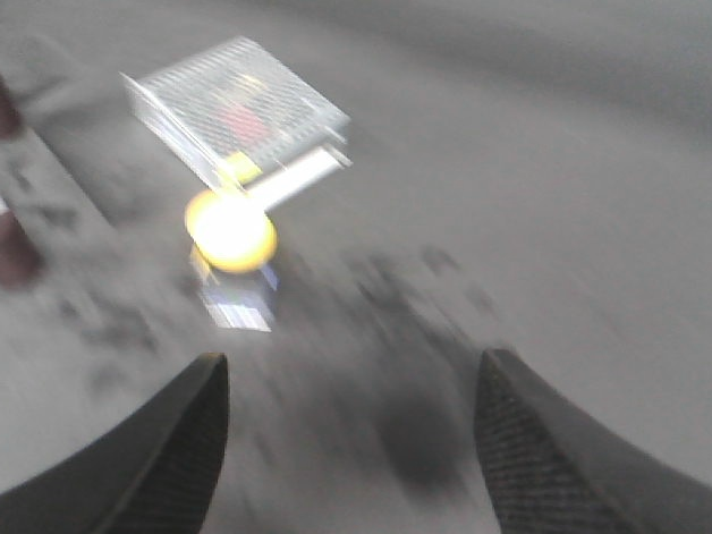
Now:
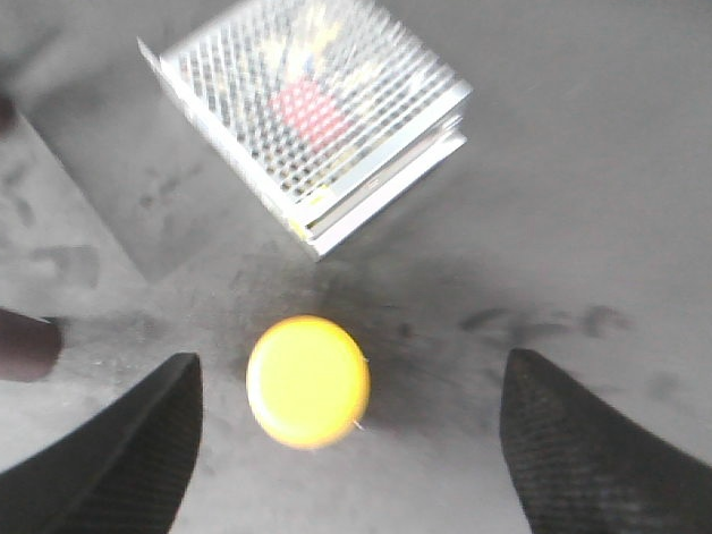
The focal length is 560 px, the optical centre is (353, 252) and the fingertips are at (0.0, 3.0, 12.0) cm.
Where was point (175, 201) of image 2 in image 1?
[138, 181]
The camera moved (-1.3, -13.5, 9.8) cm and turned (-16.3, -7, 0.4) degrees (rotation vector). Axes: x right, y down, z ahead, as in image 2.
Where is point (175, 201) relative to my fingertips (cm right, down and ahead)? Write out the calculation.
In image 1: (138, 181)
Lens distortion: small
Corrected for the turn = (138, 181) rotated by (16.3, 7, -0.4) degrees = (199, 16)
Disparity in y = 16 - 201 = -185 px
Pixels from centre = 16 - 252 = -236 px
Depth = (focal length * move down - pixels from centre * move ahead) / disparity = (560 * (-13.5) - (-236) * 9.8) / (-185) = (-7560 - (-2312.8)) / (-185) = -5247.2 / (-185) = 28.4 cm
Right of the camera = (x - centre x) * depth / focal length = (175 - 353) * 28.4 / 560 = -9.0 cm
Down from the camera = (y - centre y) * depth / focal length = (201 - 252) * 28.4 / 560 = -2.6 cm
From the fingertips = (right, down, depth) - fingertips = (-9.0, -2.6, 28.4) - (0.0, 3.0, 12.0) = (-9.0, -5.6, 16.4) cm
Would the fingertips close on that exact spot? no
